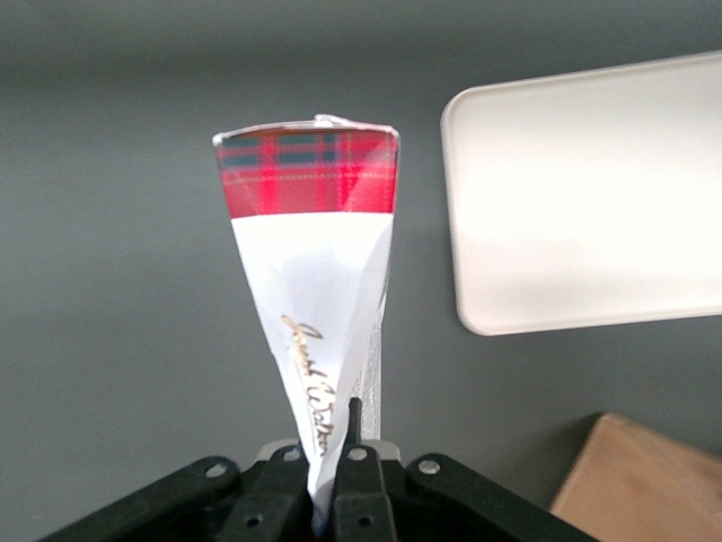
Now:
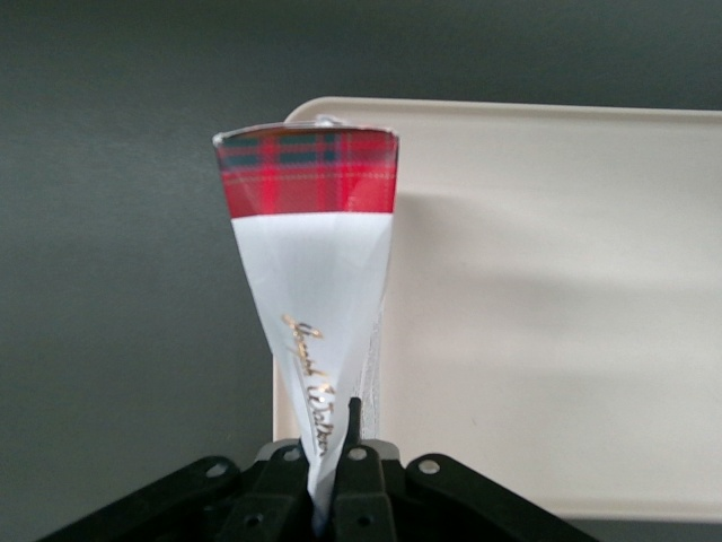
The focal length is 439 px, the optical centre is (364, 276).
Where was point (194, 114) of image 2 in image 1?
[391, 111]
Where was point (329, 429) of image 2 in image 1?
moved
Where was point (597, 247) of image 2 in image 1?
[642, 150]
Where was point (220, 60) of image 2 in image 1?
[403, 77]
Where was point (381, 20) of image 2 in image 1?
[494, 38]
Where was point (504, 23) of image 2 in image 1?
[567, 25]
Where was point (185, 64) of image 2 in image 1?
[383, 83]
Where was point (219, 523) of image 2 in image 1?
on the gripper
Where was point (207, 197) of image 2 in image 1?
[403, 157]
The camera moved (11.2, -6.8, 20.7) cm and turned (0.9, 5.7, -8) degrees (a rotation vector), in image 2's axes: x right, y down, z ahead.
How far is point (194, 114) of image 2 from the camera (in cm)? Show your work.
In image 1: (391, 111)
Lens distortion: small
Corrected for the turn = (391, 111) rotated by (-0.9, -5.7, 8) degrees = (369, 122)
Disparity in x = 369 − 194 = 175 px
Pixels from centre = 369 − 364 = 5 px
Depth = (focal length × move right − pixels from centre × move ahead) ÷ disparity = (439 × 11.2 − 5 × 20.7) ÷ 175 = (4916.8 − 103.5) ÷ 175 = 4813.3 ÷ 175 = 27.5 cm
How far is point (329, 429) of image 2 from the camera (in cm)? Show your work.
In image 1: it moved, so can't triangulate
Depth ≈ 11.7 cm
